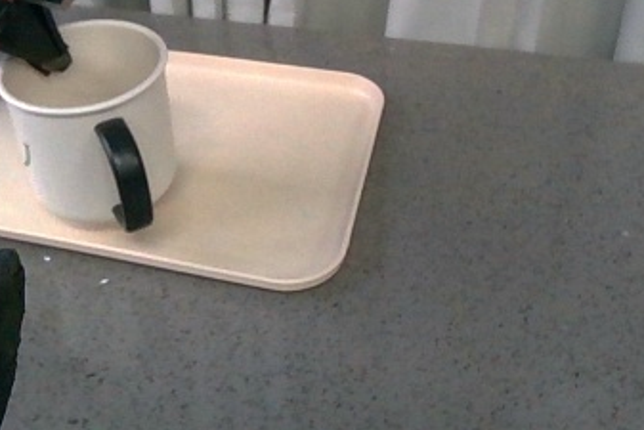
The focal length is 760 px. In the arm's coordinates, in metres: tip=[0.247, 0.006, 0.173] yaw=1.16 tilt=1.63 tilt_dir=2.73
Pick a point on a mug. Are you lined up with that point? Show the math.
Mug: pixel (92, 123)
Where the gripper would land, going straight down: below the image
Offset right in the image ≈ -0.106 m
Offset up in the image ≈ 0.269 m
Image right, in the arm's axes = (cos(yaw), sin(yaw)) = (cos(1.16), sin(1.16)) = (0.399, 0.917)
Image up, in the arm's axes = (-sin(yaw), cos(yaw)) = (-0.917, 0.399)
Move = offset right · image right + offset up · image up = -0.106 · (0.399, 0.917) + 0.269 · (-0.917, 0.399) = (-0.289, 0.010) m
New position = tip + move = (0.247, 0.006) + (-0.289, 0.010) = (-0.042, 0.016) m
Distance to move = √((-0.289)² + 0.010²) = 0.289 m
Lined up (within 0.02 m)? 0.289 ≥ 0.02, so no
